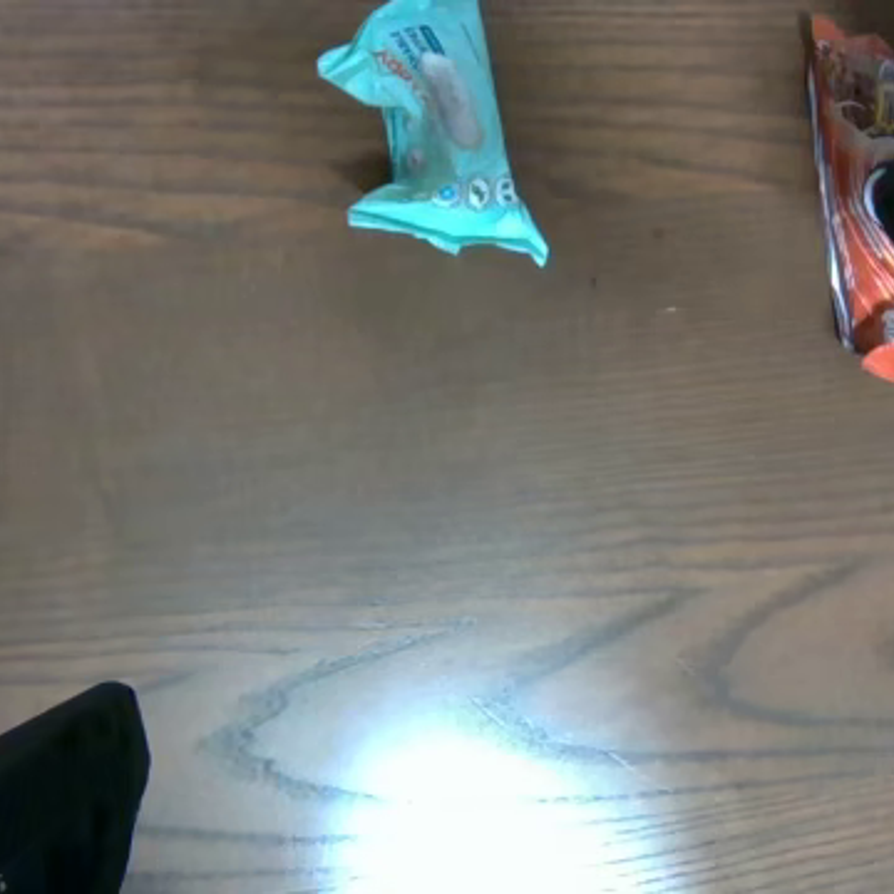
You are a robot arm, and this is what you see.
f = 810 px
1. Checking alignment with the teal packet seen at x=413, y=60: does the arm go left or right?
Left
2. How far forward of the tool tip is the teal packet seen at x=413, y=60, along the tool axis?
Roughly 282 mm
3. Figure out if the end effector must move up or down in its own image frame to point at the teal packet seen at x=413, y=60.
Up
